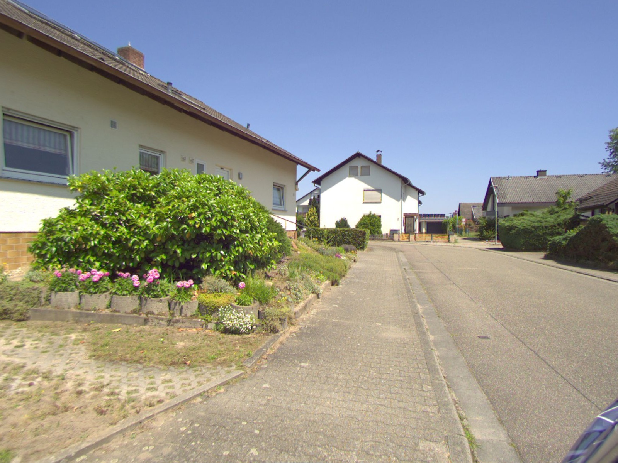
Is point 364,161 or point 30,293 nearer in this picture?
point 30,293

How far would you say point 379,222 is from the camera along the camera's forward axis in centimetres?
3993

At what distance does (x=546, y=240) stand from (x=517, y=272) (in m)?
13.0

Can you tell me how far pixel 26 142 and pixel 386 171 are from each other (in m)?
38.0

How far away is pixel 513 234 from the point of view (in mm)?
25019

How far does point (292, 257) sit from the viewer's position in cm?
929

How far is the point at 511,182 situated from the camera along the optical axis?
141 ft

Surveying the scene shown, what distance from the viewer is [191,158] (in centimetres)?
1093

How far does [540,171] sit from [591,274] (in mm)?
35562

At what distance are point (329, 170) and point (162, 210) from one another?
38.8m

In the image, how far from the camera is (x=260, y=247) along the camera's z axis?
6.35 metres

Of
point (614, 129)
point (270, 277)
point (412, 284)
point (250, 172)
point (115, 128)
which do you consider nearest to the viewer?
point (270, 277)

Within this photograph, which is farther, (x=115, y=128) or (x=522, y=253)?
(x=522, y=253)

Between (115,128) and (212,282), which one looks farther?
(115,128)

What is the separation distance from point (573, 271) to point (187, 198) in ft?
44.3

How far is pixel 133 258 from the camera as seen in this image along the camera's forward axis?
5.61 metres

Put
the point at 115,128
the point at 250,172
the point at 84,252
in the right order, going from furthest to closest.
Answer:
the point at 250,172 → the point at 115,128 → the point at 84,252

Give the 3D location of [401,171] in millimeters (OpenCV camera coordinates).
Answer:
(10047, -6313, 41932)

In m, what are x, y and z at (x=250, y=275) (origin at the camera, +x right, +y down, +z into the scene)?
(-0.84, 0.60, 5.50)

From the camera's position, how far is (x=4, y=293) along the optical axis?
4965 mm

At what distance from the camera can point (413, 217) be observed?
46244mm

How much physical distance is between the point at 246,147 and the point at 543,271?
36.5 ft

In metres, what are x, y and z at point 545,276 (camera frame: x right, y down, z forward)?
(7.24, 1.30, 11.89)
